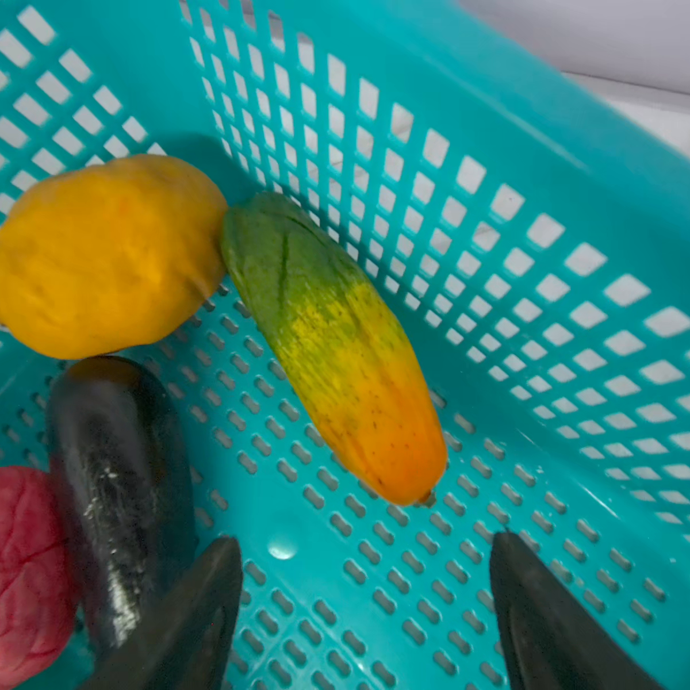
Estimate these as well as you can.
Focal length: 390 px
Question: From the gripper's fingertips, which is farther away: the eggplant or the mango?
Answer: The mango.

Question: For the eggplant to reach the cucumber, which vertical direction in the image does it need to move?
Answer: Up.

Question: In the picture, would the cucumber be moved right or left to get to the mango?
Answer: Left.

